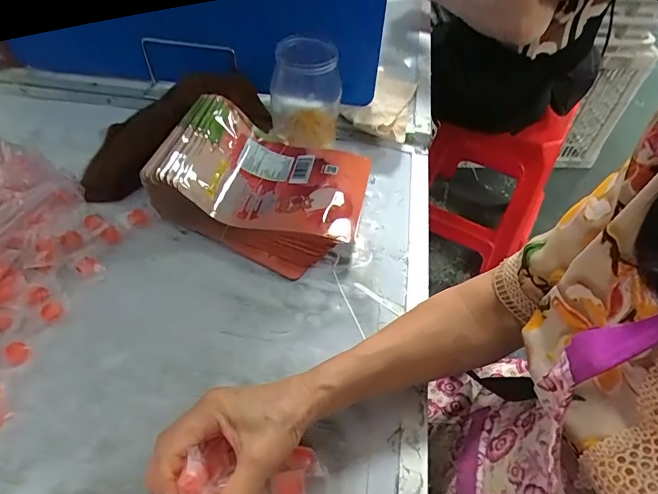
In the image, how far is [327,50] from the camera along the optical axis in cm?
54.8

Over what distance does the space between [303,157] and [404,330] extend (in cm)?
28.4

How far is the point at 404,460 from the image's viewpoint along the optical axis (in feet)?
1.230

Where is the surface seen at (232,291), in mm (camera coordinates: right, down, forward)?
(-109, 50, 479)

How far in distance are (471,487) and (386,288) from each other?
209 millimetres

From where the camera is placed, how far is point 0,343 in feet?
1.399

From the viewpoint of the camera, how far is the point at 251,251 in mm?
506

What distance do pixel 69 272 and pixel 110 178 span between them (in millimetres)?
132

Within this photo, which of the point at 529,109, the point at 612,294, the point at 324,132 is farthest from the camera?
the point at 529,109

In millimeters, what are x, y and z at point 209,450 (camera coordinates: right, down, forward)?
(-90, 153, 321)

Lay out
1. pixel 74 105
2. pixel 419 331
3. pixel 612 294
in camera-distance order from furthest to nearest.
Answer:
pixel 74 105
pixel 419 331
pixel 612 294

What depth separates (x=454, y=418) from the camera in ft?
1.488

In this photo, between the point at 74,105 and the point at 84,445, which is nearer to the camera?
the point at 84,445

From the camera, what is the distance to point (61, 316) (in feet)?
1.459

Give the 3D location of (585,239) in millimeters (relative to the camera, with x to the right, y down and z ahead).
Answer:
(180, -5, 299)

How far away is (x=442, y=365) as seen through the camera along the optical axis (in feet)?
1.242

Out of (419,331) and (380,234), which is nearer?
(419,331)

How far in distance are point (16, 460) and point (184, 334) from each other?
0.552 ft

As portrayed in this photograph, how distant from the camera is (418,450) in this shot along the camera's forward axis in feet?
1.248

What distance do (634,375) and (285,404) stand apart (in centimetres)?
22.9

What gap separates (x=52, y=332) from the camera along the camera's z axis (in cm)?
43.6

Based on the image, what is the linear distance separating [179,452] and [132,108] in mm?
539
